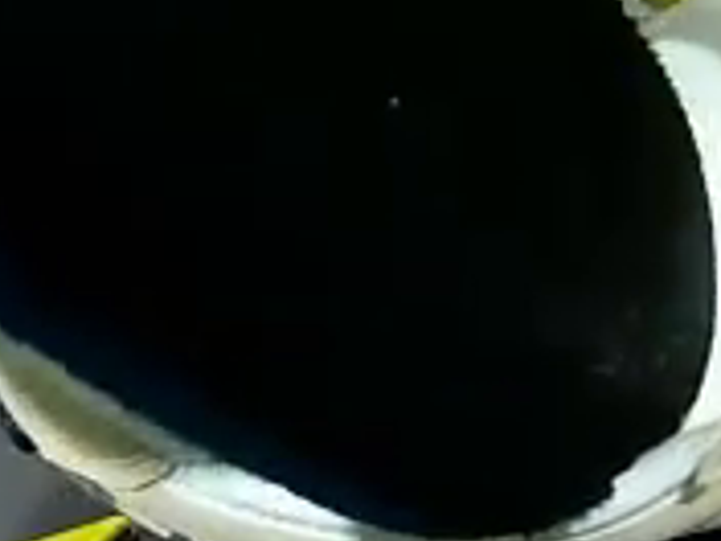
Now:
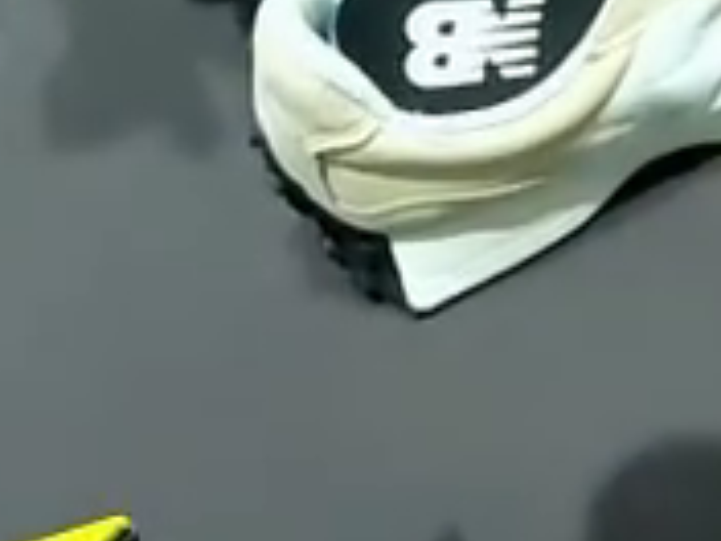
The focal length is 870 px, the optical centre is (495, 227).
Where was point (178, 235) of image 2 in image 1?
out of view
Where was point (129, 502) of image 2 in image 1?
out of view
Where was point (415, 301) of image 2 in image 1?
out of view
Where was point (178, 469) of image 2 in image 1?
out of view
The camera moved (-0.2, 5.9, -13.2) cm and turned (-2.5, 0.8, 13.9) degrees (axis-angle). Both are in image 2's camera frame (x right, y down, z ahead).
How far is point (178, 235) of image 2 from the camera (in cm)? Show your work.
Match in image 1: out of view, so can't triangulate
Depth by eye ≈ 32.9 cm
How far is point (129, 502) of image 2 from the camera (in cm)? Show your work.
Match in image 1: out of view, so can't triangulate
Depth by eye ≈ 29.0 cm
